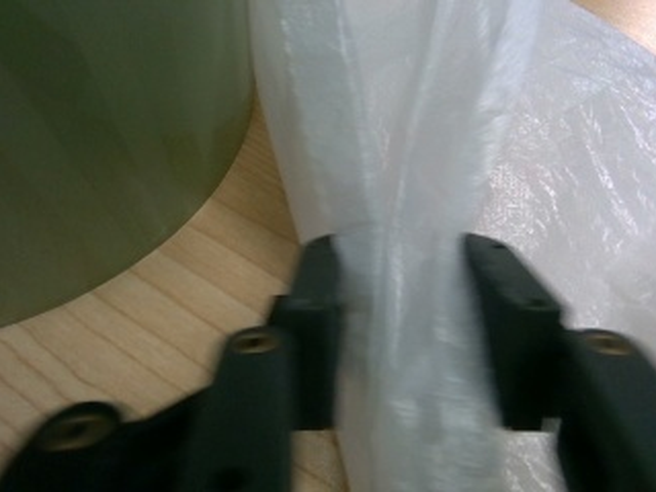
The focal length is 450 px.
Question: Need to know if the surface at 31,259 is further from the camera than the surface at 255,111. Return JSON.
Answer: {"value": false}

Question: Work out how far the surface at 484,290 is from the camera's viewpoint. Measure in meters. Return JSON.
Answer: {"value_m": 0.081}

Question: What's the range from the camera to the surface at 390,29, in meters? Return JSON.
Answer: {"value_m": 0.156}

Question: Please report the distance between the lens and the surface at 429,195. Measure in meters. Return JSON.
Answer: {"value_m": 0.107}

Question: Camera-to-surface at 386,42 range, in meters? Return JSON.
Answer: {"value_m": 0.151}

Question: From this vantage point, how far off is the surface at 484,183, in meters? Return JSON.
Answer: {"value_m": 0.115}

